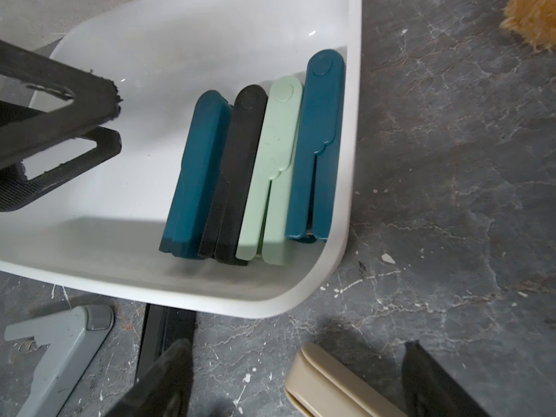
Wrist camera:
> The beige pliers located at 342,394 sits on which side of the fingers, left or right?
Right.
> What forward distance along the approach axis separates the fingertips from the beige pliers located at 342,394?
Around 0.03 m.
